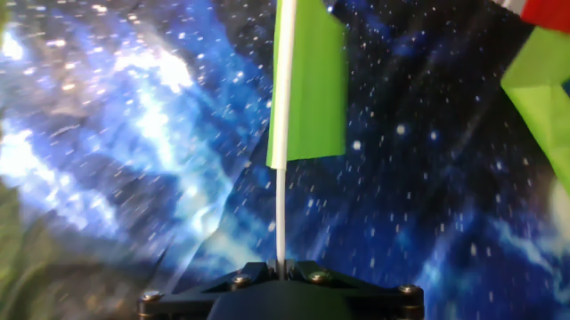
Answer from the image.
Q: Let me know whether the point at (246, 186) is farther from the camera than 100 centimetres. (Y/N)
A: N
Q: Along the viewing direction, how far away is the point at (348, 65)? Reply in plain English.
A: In this image, the depth of the point at (348, 65) is roughly 47.0 centimetres.
Q: How far is the point at (124, 252) from me, looking through this camera? Reply in plain English.
A: The camera's distance to the point at (124, 252) comes out to 51.5 centimetres.
Q: The point at (449, 24) is how far from the camera? Reply in plain English.
A: The camera sees the point at (449, 24) at a depth of 45.6 centimetres.
